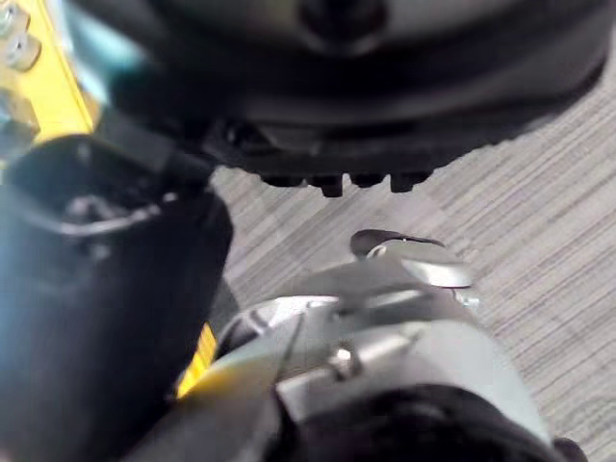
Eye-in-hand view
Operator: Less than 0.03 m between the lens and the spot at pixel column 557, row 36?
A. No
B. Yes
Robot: A
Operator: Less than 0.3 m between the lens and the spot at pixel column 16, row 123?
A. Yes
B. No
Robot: B
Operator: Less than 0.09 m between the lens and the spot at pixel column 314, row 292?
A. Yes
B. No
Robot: B
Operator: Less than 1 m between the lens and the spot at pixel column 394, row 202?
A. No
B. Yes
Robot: B
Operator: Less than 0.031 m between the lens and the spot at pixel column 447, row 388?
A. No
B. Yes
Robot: A
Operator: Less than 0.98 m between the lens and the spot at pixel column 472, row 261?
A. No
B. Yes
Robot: B
